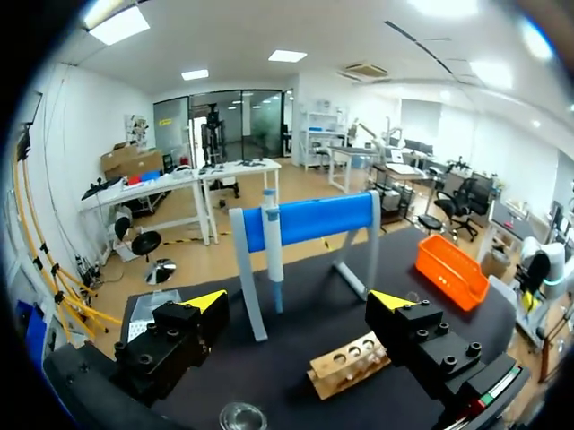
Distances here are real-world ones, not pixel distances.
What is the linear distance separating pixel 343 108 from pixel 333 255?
196.26 inches

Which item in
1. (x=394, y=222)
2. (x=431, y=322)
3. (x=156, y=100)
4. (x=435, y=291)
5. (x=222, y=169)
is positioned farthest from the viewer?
(x=156, y=100)

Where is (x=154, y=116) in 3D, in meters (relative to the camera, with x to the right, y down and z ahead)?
(-4.112, -3.124, 3.697)

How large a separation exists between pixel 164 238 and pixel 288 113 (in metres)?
5.063

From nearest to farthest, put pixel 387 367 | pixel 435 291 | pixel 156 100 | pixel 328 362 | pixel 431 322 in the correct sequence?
pixel 431 322, pixel 328 362, pixel 387 367, pixel 435 291, pixel 156 100

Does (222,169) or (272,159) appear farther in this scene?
(272,159)

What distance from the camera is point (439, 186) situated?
325.6 cm

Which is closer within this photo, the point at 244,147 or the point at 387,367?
the point at 387,367

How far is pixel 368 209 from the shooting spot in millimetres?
377

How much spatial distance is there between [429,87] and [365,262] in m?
4.536

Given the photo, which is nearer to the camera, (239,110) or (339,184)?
(339,184)

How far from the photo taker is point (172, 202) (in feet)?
9.272

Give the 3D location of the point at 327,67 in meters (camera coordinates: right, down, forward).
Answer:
(0.690, -3.474, 3.112)

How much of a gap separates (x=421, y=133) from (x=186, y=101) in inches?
274.21

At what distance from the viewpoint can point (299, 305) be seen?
0.443m

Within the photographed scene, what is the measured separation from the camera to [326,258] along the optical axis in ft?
1.983

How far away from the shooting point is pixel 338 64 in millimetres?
2802

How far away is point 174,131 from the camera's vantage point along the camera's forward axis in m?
4.191

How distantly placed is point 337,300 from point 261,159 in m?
1.871

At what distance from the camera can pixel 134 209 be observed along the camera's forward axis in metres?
2.218

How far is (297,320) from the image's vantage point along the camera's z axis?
406 mm

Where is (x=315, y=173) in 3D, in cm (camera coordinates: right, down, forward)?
(42.9, -117.4, 426.2)

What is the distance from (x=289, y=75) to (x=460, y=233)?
17.388 feet
